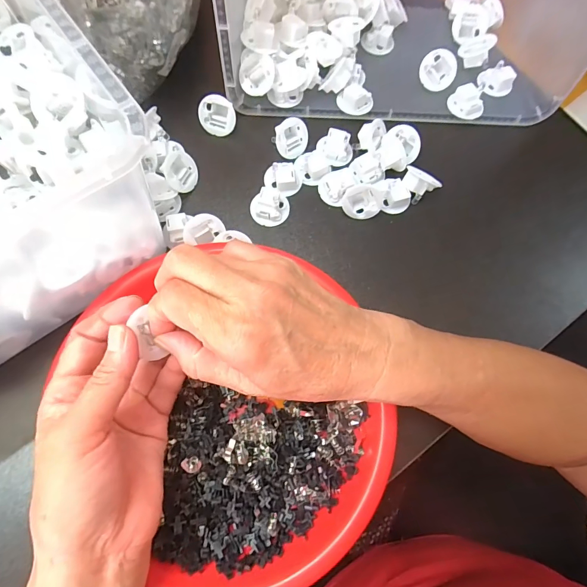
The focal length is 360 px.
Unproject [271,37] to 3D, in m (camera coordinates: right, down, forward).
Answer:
(-0.018, -0.212, 0.297)

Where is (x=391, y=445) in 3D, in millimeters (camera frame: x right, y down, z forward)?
(66, 101, 241)

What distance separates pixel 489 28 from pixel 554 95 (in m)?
0.10

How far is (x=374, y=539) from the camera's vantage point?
1.534 ft

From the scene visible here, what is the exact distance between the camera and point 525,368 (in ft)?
0.76

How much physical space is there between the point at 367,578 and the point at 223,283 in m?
0.33

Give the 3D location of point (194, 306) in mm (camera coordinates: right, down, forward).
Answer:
(-48, 6, 173)

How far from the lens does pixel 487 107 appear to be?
1.112 feet

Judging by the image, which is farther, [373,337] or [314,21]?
[314,21]

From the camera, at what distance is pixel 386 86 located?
34.6cm

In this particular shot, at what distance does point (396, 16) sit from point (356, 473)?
0.42m

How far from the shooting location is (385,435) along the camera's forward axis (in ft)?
0.80

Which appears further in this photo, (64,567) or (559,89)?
(559,89)

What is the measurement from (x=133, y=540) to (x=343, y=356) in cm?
14.0

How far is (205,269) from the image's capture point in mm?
177

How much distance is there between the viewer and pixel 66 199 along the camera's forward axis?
23.0 cm

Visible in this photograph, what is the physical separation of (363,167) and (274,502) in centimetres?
27.1

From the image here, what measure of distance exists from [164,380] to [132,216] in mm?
116

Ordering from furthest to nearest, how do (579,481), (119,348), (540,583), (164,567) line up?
(540,583), (579,481), (164,567), (119,348)

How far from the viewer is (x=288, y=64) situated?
31.3cm

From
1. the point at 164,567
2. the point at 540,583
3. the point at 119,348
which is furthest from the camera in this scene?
the point at 540,583

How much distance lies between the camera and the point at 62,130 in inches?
9.10
